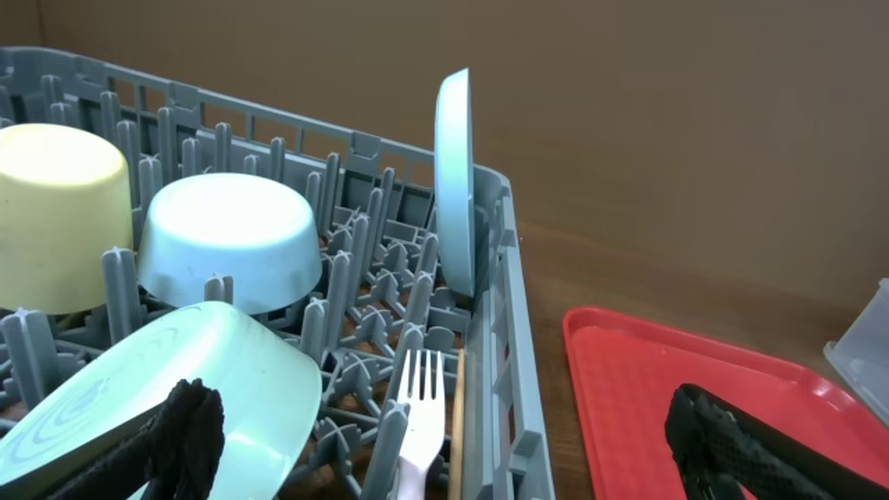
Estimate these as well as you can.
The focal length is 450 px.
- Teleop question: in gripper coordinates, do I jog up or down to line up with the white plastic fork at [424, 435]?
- Down.
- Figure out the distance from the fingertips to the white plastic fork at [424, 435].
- About 131 mm.
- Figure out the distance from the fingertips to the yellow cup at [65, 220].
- About 232 mm.
